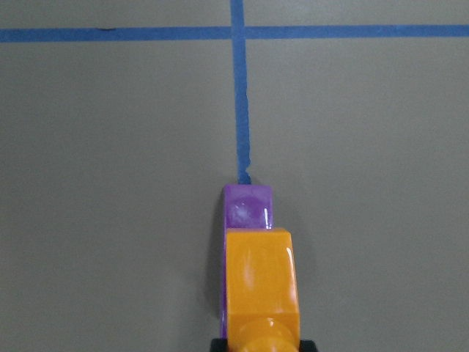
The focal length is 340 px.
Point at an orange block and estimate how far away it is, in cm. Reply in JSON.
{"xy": [261, 279], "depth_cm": 15.3}
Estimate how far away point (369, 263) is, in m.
0.246
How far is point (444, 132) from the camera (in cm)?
25.8
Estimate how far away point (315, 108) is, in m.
0.253
